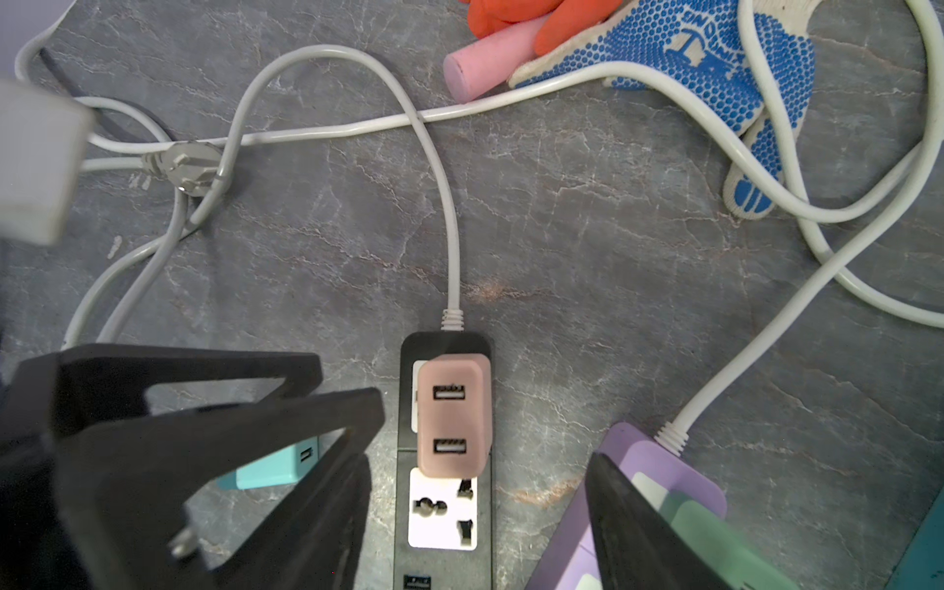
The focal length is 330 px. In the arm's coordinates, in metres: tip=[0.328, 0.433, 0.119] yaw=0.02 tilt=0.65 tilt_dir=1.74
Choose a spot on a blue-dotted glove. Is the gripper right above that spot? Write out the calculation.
Blue-dotted glove: pixel (680, 38)
Where the gripper would land: (482, 444)
Gap right in the image ≈ 0.118 m
Gap up in the image ≈ 0.205 m
Image right, in the arm's axes = (cos(yaw), sin(yaw)) = (cos(0.02), sin(0.02)) = (1.000, 0.020)
Image up, in the arm's axes = (-sin(yaw), cos(yaw)) = (-0.020, 1.000)
Move = gap right × image right + gap up × image up = 0.118 × (1.000, 0.020) + 0.205 × (-0.020, 1.000) = (0.114, 0.207) m
Target = tip + move = (0.328, 0.433) + (0.114, 0.207) = (0.442, 0.640) m
Length of the move = √(0.114² + 0.207²) = 0.236 m
Lined up (within 0.02 m)? 0.236 ≥ 0.02, so no
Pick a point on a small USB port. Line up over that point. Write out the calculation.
Small USB port: pixel (444, 445)
Where the gripper would land: (482, 444)
Gap right in the image ≈ -0.014 m
Gap up in the image ≈ -0.001 m
Image right, in the arm's axes = (cos(yaw), sin(yaw)) = (cos(0.02), sin(0.02)) = (1.000, 0.020)
Image up, in the arm's axes = (-sin(yaw), cos(yaw)) = (-0.020, 1.000)
Move = gap right × image right + gap up × image up = -0.014 × (1.000, 0.020) + (-0.001) × (-0.020, 1.000) = (-0.014, -0.001) m
Target = tip + move = (0.328, 0.433) + (-0.014, -0.001) = (0.314, 0.432) m
Length of the move = √((-0.014)² + (-0.001)²) = 0.014 m
Lined up before moving (within 0.02 m)? 0.014 < 0.02, so yes
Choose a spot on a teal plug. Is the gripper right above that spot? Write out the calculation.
Teal plug: pixel (280, 468)
Where the gripper would land: (482, 444)
Gap right in the image ≈ -0.116 m
Gap up in the image ≈ -0.027 m
Image right, in the arm's axes = (cos(yaw), sin(yaw)) = (cos(0.02), sin(0.02)) = (1.000, 0.020)
Image up, in the arm's axes = (-sin(yaw), cos(yaw)) = (-0.020, 1.000)
Move = gap right × image right + gap up × image up = -0.116 × (1.000, 0.020) + (-0.027) × (-0.020, 1.000) = (-0.115, -0.029) m
Target = tip + move = (0.328, 0.433) + (-0.115, -0.029) = (0.213, 0.404) m
Length of the move = √((-0.115)² + (-0.029)²) = 0.119 m
Lined up (within 0.02 m)? 0.119 ≥ 0.02, so no
